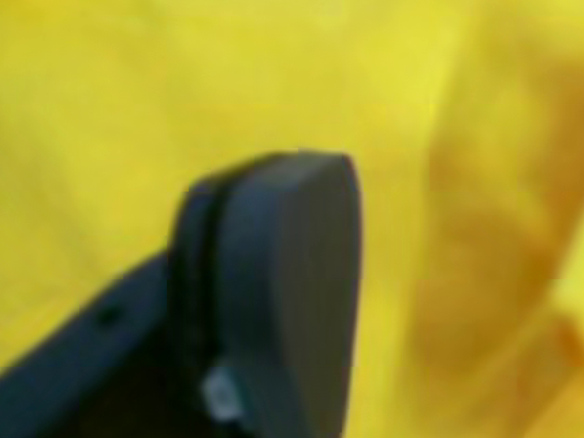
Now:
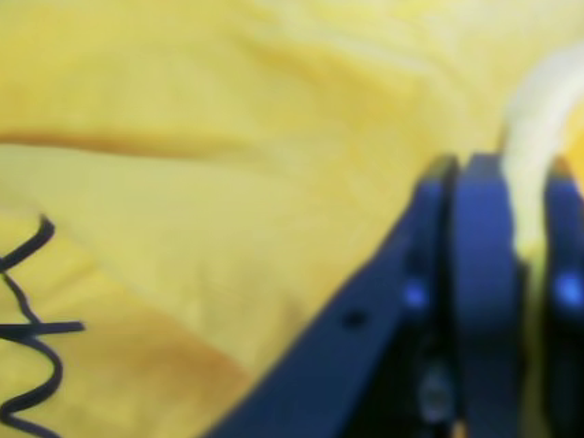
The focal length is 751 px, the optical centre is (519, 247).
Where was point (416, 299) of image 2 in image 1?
on the gripper
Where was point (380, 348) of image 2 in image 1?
on the gripper
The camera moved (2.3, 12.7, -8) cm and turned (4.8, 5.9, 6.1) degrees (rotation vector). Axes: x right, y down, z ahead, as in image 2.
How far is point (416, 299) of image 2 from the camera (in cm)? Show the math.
Same point in image 1: it moves with the camera, so can't triangulate
Depth by eye ≈ 8.8 cm
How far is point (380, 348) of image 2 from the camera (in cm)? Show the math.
Same point in image 1: it moves with the camera, so can't triangulate
Depth by eye ≈ 7.9 cm
